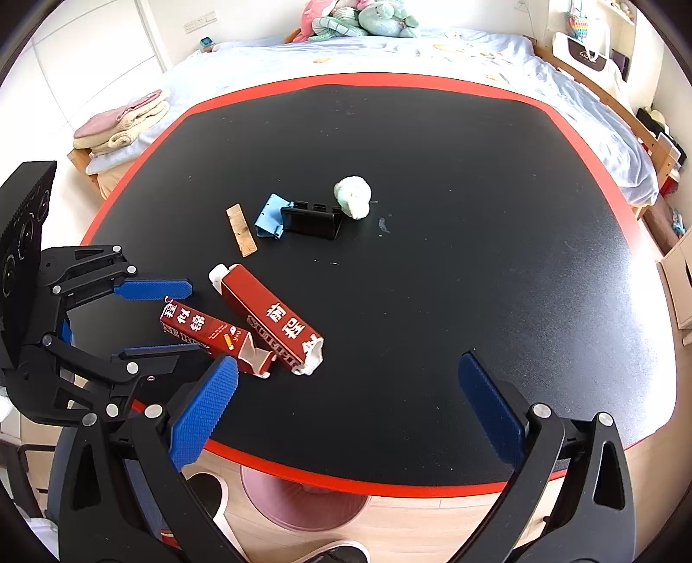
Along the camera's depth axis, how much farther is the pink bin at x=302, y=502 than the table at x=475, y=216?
18.9 centimeters
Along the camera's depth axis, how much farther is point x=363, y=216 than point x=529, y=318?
3.9 centimeters
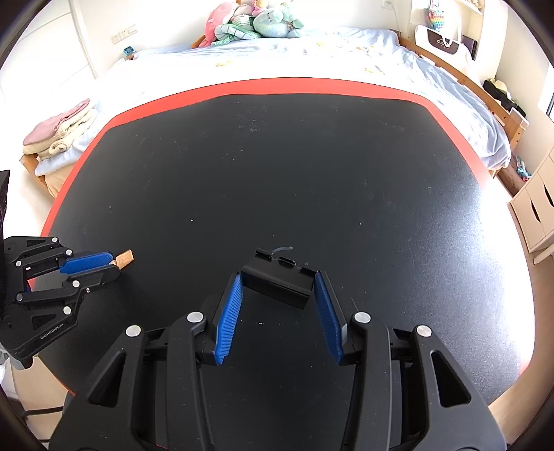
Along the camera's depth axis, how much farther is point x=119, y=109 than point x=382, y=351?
46.2 centimeters
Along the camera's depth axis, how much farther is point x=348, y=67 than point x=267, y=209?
34.4 centimeters
